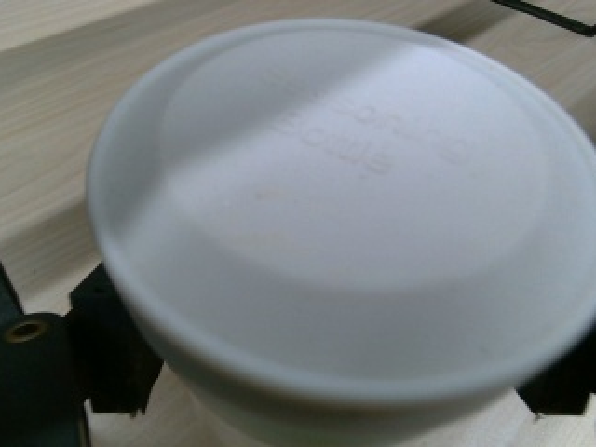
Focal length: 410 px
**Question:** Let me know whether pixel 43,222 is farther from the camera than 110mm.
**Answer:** Yes.

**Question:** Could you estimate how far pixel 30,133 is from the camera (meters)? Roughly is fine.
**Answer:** 0.25m.

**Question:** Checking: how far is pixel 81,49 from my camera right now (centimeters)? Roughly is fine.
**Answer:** 32cm.

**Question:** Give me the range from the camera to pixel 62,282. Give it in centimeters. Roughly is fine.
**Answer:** 19cm.

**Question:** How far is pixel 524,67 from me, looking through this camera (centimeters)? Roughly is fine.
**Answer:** 33cm.

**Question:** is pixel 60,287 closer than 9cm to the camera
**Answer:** No.

